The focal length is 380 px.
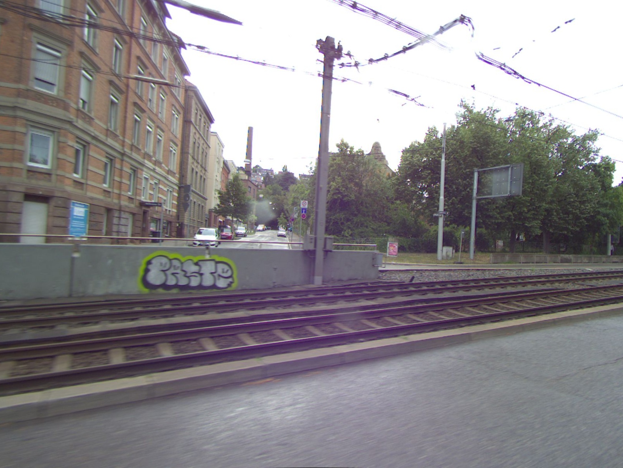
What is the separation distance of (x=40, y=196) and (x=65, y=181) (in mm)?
1456

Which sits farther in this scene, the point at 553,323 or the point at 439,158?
the point at 439,158

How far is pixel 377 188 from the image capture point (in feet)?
120

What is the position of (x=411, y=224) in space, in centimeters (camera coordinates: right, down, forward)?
(987, -93, 3756)

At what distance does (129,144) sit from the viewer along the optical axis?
2632 cm

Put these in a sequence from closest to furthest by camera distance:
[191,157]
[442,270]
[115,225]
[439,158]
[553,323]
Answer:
[553,323] < [442,270] < [115,225] < [439,158] < [191,157]

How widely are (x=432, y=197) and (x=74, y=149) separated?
26116mm

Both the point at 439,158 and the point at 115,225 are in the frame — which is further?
the point at 439,158

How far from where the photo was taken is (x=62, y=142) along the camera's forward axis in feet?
61.1

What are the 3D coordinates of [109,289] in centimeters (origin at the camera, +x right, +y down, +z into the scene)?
(-528, 139, 1015)

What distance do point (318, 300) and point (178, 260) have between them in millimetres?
4457

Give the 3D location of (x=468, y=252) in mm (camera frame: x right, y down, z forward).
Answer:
(13116, 1506, 31736)

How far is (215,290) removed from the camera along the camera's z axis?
36.3 feet

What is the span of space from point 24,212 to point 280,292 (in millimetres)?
14262

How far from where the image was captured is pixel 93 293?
381 inches

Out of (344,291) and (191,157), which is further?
(191,157)

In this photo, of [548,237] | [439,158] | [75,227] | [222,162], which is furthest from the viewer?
[222,162]

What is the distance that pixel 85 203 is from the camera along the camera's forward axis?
21.1m

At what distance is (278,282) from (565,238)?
4977 cm

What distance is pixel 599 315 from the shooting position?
7.75 metres

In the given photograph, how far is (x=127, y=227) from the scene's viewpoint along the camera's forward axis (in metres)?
27.1

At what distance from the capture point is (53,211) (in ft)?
60.0

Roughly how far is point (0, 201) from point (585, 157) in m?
44.8
